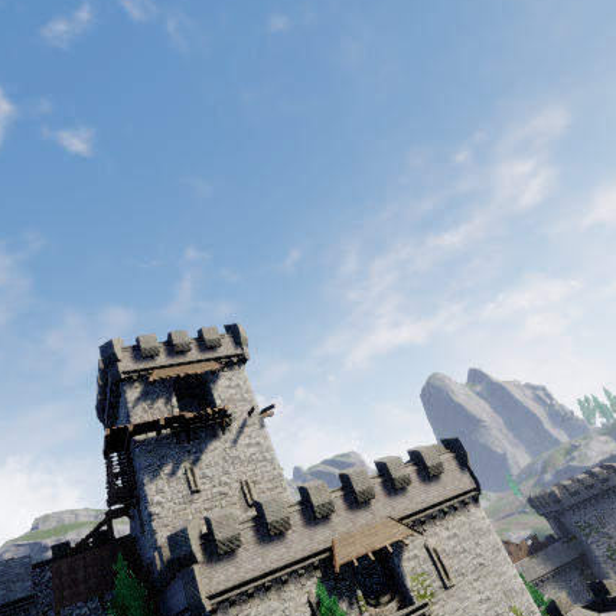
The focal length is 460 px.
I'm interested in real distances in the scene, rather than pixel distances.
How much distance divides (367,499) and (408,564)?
4320 mm

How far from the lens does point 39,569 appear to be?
30.9 metres

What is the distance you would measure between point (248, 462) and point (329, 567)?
1018cm

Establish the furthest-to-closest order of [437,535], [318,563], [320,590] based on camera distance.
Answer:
[437,535]
[318,563]
[320,590]

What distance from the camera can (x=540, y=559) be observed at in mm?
69105

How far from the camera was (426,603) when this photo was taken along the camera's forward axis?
2608 centimetres

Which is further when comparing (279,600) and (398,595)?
(398,595)

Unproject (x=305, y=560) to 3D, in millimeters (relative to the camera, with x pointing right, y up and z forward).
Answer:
(-249, -14081, 25180)

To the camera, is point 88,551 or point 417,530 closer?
point 417,530

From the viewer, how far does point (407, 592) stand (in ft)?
87.1

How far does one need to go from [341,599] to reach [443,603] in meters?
6.52

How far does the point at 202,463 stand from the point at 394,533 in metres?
13.5

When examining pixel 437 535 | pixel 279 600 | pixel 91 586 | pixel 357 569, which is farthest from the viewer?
pixel 91 586

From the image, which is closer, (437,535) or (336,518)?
(336,518)

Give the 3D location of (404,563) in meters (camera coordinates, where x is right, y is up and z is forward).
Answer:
(5.65, -15.41, 27.58)

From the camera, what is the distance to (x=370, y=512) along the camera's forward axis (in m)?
28.3

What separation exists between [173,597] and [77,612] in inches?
414

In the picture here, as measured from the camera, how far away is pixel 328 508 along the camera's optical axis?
26988 millimetres

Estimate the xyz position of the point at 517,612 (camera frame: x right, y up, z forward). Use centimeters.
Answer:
(1256, -1866, 2843)

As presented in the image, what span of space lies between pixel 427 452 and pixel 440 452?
3.79 meters

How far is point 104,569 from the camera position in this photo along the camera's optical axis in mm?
32280

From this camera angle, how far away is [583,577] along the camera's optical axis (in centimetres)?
6904

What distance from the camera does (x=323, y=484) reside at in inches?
1090
